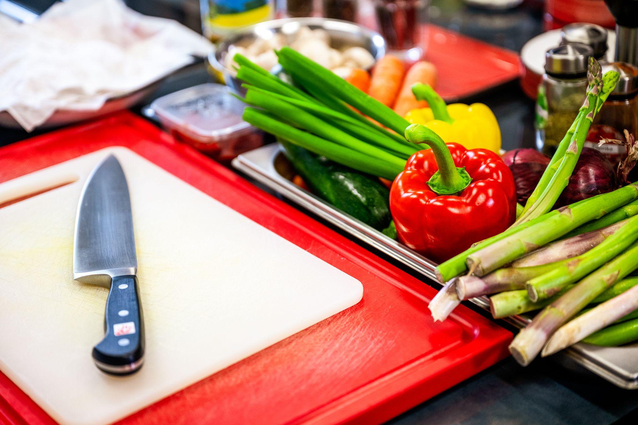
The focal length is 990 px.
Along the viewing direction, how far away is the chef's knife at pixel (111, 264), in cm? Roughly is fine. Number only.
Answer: 75
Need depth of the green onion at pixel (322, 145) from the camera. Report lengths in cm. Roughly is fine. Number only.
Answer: 85
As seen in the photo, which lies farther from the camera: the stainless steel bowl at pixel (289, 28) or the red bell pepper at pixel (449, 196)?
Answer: stainless steel bowl
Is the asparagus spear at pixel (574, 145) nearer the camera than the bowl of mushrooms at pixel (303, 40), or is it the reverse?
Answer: asparagus spear
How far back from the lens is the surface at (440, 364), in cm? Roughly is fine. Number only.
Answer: 70
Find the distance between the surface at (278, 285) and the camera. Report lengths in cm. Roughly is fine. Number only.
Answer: 76
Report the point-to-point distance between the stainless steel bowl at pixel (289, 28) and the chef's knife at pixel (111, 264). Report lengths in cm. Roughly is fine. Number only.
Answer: 48
